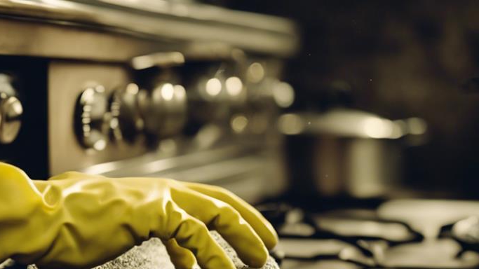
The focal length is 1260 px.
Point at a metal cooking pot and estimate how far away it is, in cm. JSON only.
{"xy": [347, 152], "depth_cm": 189.9}
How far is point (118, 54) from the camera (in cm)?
140.1
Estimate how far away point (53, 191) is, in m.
0.986
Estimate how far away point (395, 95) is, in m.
2.412
